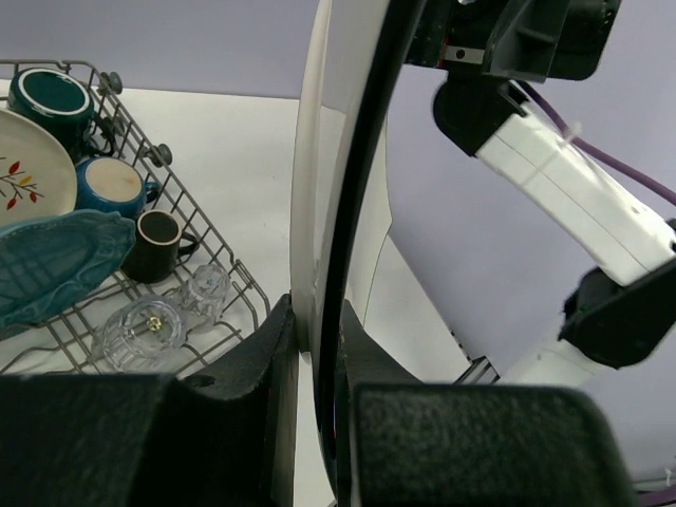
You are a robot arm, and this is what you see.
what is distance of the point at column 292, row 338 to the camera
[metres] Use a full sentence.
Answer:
From where the picture was taken, the point at column 292, row 338 is about 0.111 metres away.
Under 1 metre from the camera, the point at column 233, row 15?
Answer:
Yes
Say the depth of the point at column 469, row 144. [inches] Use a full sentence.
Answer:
The estimated depth of the point at column 469, row 144 from the camera is 14.4 inches.
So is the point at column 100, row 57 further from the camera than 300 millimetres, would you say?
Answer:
Yes
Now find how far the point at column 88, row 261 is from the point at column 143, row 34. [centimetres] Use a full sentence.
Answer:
In the real scene, the point at column 143, row 34 and the point at column 88, row 261 are separated by 38.6 centimetres, point to point.
